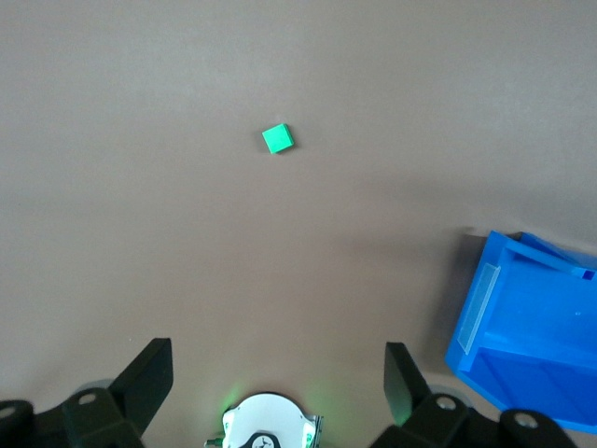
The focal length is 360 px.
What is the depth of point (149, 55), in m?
0.551
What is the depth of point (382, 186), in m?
0.577
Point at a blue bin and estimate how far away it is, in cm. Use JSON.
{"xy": [523, 344], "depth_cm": 63.2}
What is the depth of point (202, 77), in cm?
55.4
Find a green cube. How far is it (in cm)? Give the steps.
Pixel: (278, 139)
Edges: (273, 126), (283, 150)
Span in pixels = sqrt((283 - 273)^2 + (150 - 126)^2) = 26 px
Actual span ≈ 3.7 cm
Distance from the camera = focal length * actual span / span in pixels = 360 * 3.7 / 26 = 51.2 cm
